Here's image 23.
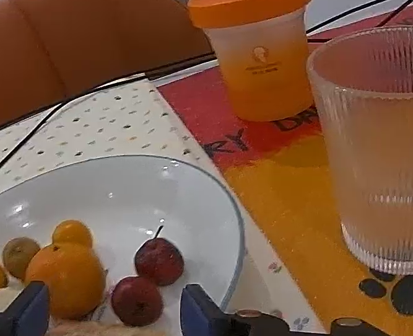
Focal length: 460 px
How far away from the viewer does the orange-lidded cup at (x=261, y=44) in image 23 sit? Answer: 346 mm
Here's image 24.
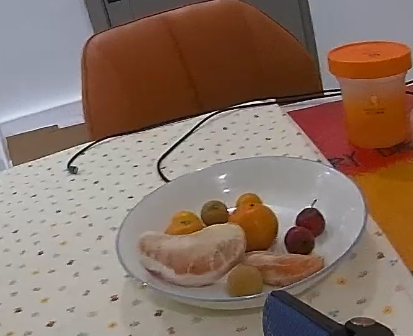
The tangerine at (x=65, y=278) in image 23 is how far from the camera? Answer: 209 mm
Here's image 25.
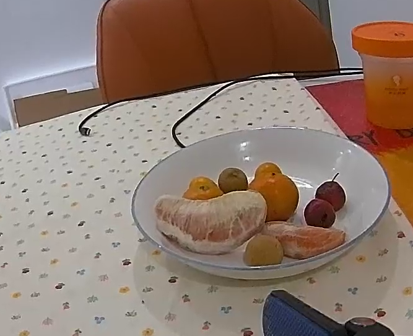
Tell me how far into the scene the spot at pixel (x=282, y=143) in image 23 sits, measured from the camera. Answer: 348 mm
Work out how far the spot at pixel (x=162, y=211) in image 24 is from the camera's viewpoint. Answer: 427 mm
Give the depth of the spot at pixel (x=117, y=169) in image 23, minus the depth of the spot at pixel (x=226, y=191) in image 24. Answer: -160 mm
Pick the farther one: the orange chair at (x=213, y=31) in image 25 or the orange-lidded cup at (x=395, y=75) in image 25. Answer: the orange chair
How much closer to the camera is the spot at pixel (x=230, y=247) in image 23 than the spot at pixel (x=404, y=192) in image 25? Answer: 193 mm
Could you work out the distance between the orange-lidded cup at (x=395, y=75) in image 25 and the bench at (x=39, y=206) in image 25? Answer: 407 mm
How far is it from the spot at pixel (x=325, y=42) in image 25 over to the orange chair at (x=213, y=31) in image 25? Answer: 218 mm
